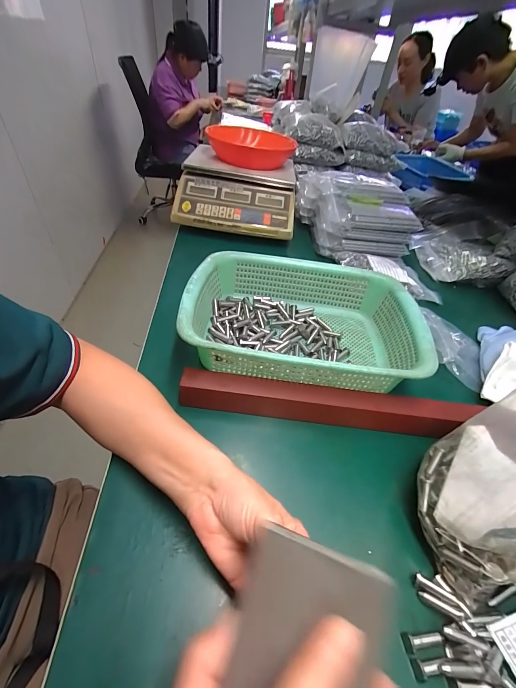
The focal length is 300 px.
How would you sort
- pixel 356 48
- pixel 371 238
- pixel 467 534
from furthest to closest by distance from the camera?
pixel 356 48
pixel 371 238
pixel 467 534

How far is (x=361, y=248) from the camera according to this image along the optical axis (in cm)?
63.5

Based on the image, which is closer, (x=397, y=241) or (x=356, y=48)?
(x=397, y=241)

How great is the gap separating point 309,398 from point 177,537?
0.178 m

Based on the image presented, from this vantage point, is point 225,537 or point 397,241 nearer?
point 225,537

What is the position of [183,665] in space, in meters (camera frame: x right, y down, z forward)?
(-0.036, 0.156, 0.145)

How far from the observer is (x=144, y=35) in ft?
5.129

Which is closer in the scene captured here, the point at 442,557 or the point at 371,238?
the point at 442,557

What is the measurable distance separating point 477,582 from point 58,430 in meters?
0.522

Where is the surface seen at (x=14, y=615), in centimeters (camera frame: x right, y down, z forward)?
(-24.6, 27.5, 30.2)

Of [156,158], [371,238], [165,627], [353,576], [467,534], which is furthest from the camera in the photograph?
[156,158]

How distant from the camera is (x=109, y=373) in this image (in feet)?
0.972

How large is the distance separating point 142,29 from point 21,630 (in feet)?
7.651

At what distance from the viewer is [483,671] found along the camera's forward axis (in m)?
0.205

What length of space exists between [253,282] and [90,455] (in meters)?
0.376

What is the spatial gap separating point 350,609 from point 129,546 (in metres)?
0.176

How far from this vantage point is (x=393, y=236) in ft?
2.039

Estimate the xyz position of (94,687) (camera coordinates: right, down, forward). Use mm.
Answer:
(-101, 212, 184)

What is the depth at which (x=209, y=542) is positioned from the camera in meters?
0.217

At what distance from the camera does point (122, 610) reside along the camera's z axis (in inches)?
8.24

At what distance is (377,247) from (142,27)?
6.339ft

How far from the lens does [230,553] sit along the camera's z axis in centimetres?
21.5

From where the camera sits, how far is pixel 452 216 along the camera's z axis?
77.6 centimetres
